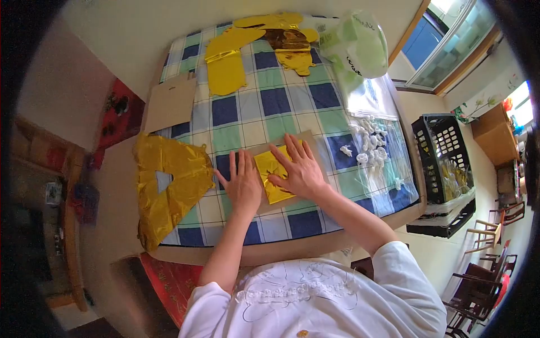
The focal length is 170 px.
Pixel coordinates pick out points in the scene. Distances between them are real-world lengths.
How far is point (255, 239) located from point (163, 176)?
315 millimetres

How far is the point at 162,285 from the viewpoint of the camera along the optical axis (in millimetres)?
400

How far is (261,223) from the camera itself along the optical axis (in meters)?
0.393

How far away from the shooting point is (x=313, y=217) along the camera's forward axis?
0.397 meters

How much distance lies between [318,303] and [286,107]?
0.456 m

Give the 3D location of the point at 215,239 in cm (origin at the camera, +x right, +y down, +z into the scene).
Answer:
(-14.7, 17.8, 38.7)

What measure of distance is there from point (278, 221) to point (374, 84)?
0.545 m

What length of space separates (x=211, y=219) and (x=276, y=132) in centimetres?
27.6

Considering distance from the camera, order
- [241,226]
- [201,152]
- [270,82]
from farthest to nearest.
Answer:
[270,82] → [201,152] → [241,226]

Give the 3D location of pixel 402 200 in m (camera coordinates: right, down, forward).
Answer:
(0.373, 0.096, 0.395)

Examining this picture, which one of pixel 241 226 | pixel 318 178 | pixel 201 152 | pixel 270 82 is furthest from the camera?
pixel 270 82

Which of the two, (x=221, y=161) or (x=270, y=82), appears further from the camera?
(x=270, y=82)

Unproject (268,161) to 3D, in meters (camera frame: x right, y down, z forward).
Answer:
(-0.015, -0.016, 0.421)

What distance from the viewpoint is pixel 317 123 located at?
444 millimetres

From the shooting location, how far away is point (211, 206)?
0.403 meters

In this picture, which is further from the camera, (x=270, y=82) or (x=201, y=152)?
(x=270, y=82)

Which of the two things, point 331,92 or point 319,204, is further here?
point 331,92

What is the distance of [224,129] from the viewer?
445 mm

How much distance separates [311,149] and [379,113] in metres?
0.266

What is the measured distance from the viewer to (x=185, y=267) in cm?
57.5

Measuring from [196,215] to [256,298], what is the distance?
254 mm

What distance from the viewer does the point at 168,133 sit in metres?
0.450

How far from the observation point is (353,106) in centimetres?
44.6
